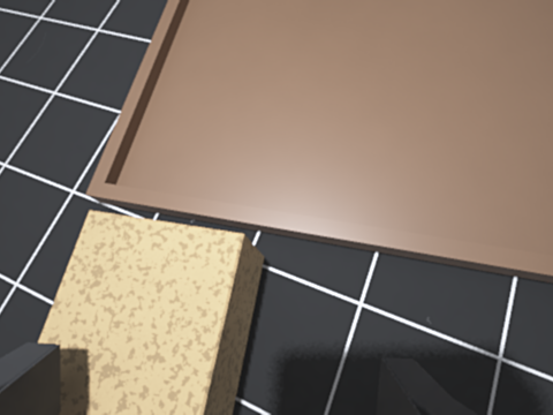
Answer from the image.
the box at pixel (x=153, y=317) camera range: 4.4 inches
depth reading for the point at (x=546, y=27): 6.8 inches
distance between the box at pixel (x=153, y=317) and the point at (x=339, y=278): 3.1 inches
the point at (x=381, y=287) depth value: 5.6 inches
depth at the point at (x=539, y=321): 5.1 inches
the point at (x=122, y=78) distance to camera: 8.2 inches
range offset the point at (x=263, y=95) behind the point at (x=339, y=278): 1.4 inches
the point at (x=263, y=95) to the point at (x=546, y=27) straight line: 5.9 inches
